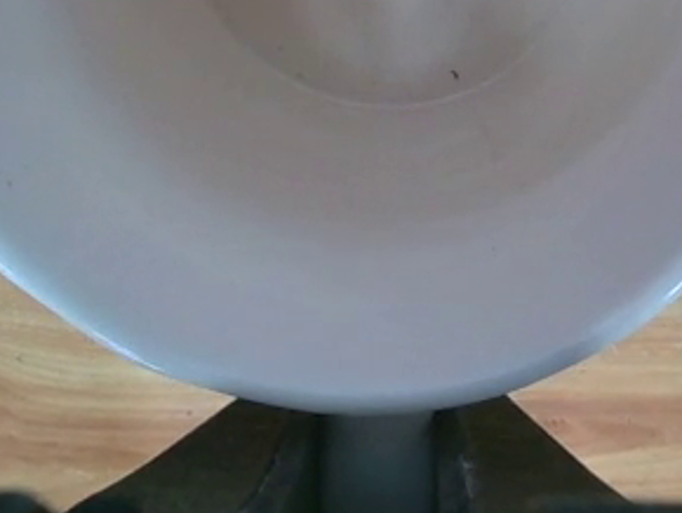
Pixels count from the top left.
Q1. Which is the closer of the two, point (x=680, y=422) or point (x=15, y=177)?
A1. point (x=15, y=177)

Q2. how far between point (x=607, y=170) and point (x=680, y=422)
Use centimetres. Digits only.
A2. 13.3

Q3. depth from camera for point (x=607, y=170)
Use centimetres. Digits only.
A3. 9.8

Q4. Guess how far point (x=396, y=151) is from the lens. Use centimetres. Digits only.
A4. 13.2

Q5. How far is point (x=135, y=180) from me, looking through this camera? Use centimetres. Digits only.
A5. 10.5

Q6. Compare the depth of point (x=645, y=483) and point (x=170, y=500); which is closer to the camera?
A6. point (x=170, y=500)

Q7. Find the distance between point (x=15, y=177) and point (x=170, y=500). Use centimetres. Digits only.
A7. 3.6

